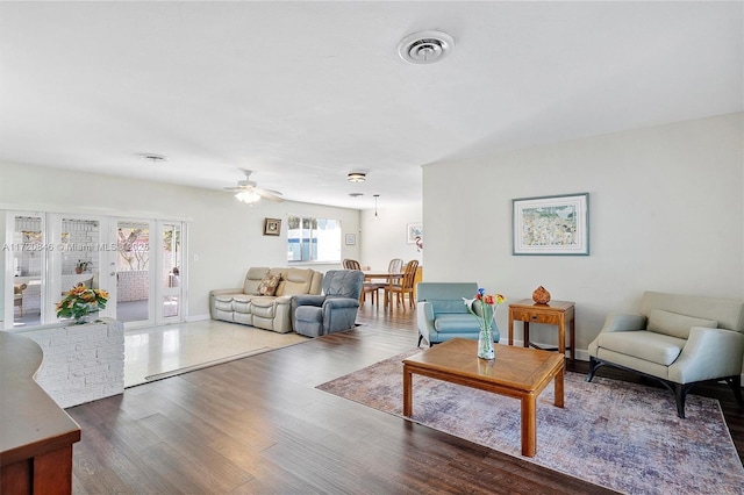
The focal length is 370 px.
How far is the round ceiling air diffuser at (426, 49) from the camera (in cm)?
216.2
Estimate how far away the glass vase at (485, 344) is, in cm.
272.5
